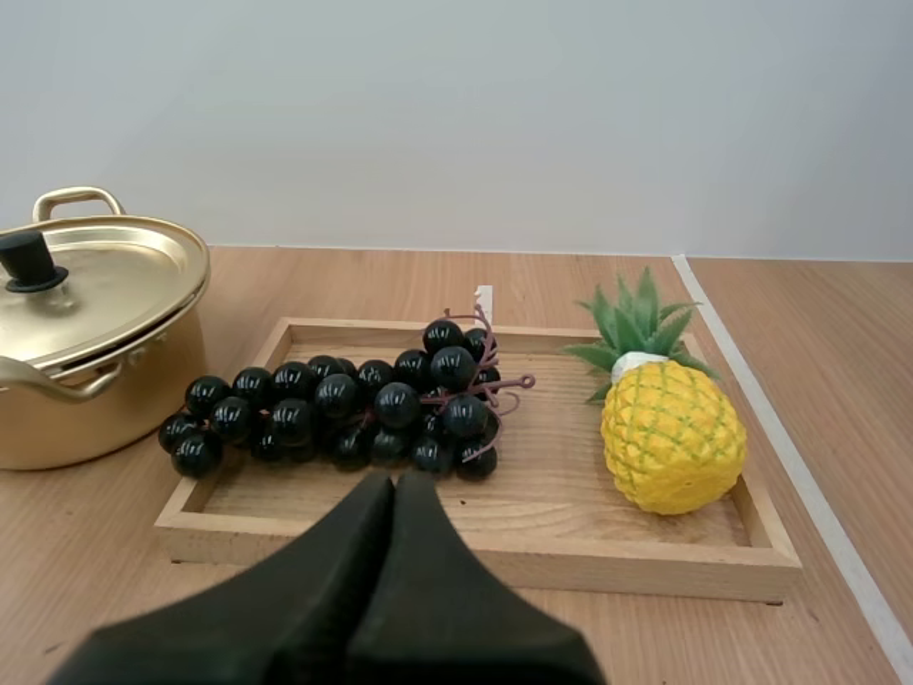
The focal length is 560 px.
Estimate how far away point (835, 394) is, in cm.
32.9
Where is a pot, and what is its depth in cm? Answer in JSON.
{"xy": [103, 356], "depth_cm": 25.2}
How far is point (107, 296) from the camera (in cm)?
28.5
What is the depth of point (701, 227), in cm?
45.7
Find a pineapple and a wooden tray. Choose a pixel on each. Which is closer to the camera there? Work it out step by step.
Pineapple: at (674, 434), depth ≈ 22.0 cm
Wooden tray: at (549, 524), depth ≈ 24.8 cm
Depths: 22.0 < 24.8
Closer to the camera: pineapple
